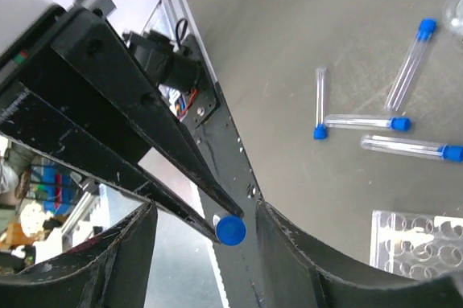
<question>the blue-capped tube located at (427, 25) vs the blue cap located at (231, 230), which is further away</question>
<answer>the blue-capped tube</answer>
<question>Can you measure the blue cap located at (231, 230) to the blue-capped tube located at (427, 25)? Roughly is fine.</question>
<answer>29 centimeters</answer>
